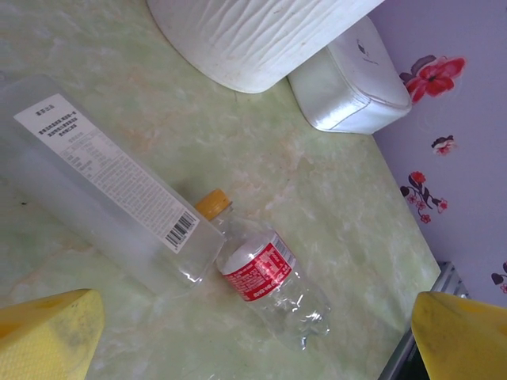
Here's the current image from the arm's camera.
> Is your hand currently to the right of the barcode label at [289, 257]? Answer in JSON.
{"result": false}
> i want the barcode label at [289, 257] where the red label at [261, 276] is. how far left/right, up/down and forward/back in camera terms? [centimetres] Count right and up and forward as positive. Answer in JSON.
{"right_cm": -2.4, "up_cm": -1.2, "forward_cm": -1.5}
